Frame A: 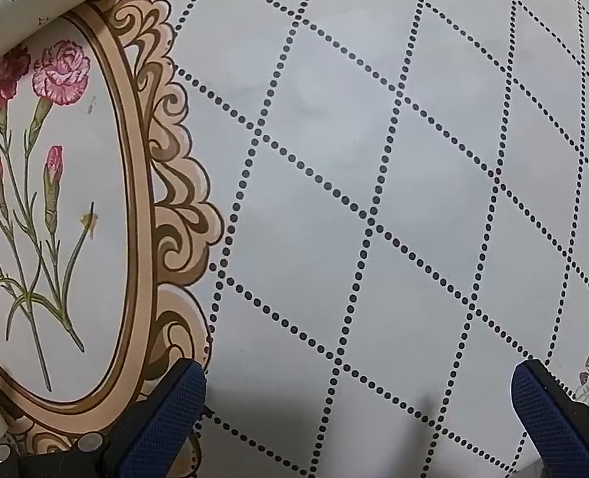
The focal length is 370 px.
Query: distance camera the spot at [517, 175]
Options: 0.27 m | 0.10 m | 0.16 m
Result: 0.16 m
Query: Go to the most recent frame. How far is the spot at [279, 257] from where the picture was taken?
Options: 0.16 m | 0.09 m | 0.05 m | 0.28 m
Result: 0.16 m
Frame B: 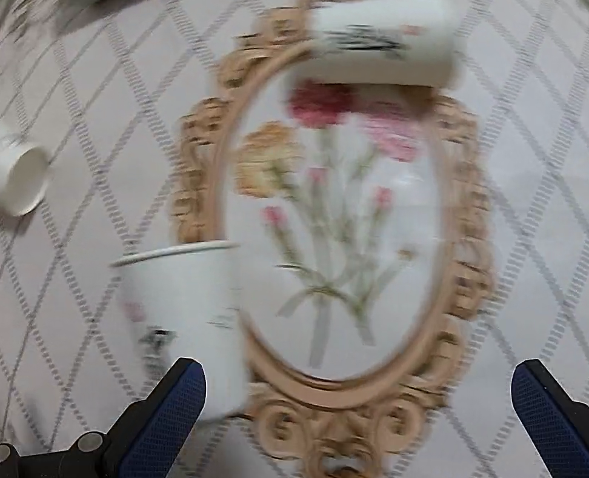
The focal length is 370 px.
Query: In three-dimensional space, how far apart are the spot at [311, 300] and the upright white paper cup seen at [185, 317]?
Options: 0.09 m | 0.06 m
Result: 0.09 m
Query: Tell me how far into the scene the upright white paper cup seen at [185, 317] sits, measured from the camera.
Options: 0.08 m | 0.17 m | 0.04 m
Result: 0.17 m
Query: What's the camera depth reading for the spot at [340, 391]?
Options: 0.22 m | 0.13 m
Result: 0.22 m
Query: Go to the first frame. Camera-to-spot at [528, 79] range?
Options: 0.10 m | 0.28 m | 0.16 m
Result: 0.16 m
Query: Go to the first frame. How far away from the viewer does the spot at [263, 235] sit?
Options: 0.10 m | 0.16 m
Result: 0.16 m
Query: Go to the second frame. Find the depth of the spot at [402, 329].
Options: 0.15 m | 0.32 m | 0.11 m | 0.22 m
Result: 0.22 m
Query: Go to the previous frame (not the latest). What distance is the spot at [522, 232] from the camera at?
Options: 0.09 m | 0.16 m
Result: 0.16 m
